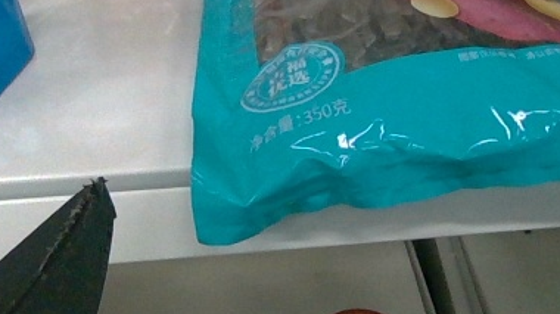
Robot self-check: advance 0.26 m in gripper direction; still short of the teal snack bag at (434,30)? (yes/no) No
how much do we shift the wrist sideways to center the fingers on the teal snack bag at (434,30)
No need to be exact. Right 0.05 m
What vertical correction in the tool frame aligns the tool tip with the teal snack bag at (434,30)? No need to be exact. Down 0.03 m
